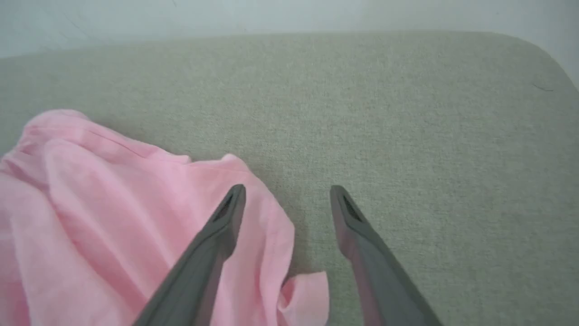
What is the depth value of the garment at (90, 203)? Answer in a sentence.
In this image, the depth of the garment at (90, 203) is roughly 156 mm.
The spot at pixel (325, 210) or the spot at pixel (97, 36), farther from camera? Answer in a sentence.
Out of the spot at pixel (325, 210) and the spot at pixel (97, 36), the one further from the camera is the spot at pixel (97, 36).
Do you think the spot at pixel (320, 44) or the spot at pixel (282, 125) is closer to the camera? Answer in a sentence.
Of the two, the spot at pixel (320, 44) and the spot at pixel (282, 125), the one nearest the camera is the spot at pixel (282, 125).
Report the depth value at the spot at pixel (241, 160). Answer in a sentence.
The spot at pixel (241, 160) sits 177 mm from the camera.
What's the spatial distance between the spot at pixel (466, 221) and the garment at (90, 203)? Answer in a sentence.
A straight line from the spot at pixel (466, 221) to the garment at (90, 203) would be 270 mm long.
